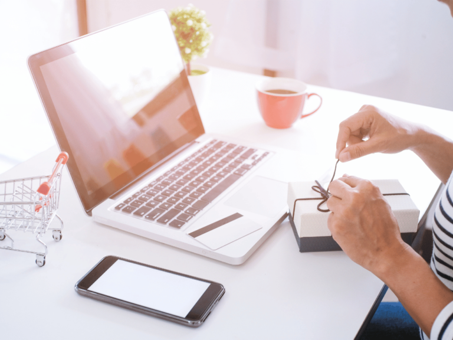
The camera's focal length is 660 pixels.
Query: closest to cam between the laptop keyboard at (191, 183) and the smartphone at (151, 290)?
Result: The smartphone
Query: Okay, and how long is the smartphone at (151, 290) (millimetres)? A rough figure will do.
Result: 138 mm
